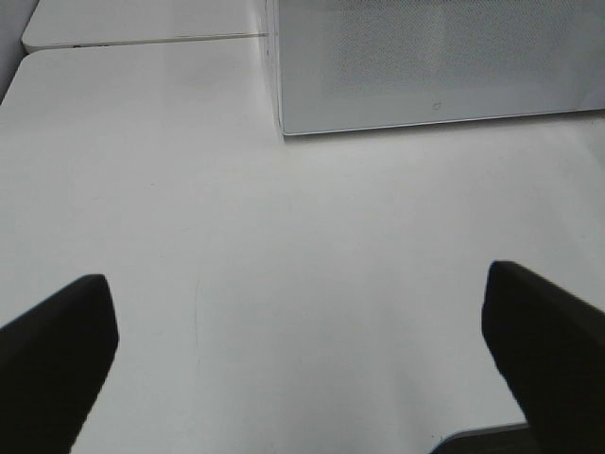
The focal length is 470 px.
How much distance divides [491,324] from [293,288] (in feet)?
1.005

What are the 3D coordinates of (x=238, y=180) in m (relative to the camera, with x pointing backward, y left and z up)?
(-0.506, 0.067, 0.028)

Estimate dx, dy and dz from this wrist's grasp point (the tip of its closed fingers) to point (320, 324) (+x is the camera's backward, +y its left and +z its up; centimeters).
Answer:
(-27.3, -1.7, -6.8)

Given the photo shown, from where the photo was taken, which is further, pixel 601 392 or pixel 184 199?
pixel 184 199

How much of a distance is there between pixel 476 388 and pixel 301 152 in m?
0.297

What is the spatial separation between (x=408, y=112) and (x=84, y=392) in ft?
1.588

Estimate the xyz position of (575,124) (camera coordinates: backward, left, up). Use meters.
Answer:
(-0.560, -0.326, 0.097)

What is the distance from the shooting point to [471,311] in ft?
1.317

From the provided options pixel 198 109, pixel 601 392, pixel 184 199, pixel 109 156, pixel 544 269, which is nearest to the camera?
pixel 601 392

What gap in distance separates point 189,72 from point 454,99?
13.72 inches

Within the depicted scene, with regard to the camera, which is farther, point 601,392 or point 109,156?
point 109,156

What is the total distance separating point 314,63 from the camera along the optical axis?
0.465 m

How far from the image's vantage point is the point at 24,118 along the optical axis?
57.6 cm

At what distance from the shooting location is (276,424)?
1.127 ft

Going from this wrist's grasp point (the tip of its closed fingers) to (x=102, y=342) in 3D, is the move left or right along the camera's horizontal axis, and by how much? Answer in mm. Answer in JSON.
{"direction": "left", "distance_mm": 48}

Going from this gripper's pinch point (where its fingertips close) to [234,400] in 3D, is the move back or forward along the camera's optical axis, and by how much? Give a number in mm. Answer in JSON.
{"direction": "forward", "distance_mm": 234}

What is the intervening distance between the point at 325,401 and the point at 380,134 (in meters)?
0.314

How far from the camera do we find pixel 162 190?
1.628ft

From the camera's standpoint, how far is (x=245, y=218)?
1.543 ft

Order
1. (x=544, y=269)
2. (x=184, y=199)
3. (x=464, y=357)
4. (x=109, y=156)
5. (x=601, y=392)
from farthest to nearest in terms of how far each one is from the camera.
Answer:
(x=109, y=156) > (x=184, y=199) > (x=544, y=269) > (x=464, y=357) > (x=601, y=392)

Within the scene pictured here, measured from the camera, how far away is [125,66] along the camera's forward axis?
64.9cm

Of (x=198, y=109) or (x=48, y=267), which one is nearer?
(x=48, y=267)

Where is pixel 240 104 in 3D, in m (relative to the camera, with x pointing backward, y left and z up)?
(-0.591, 0.076, 0.129)

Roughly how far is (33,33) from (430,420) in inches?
28.84

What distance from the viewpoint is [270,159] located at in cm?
52.6

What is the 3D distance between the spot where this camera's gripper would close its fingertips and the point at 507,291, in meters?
0.051

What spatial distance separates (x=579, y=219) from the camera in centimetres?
46.6
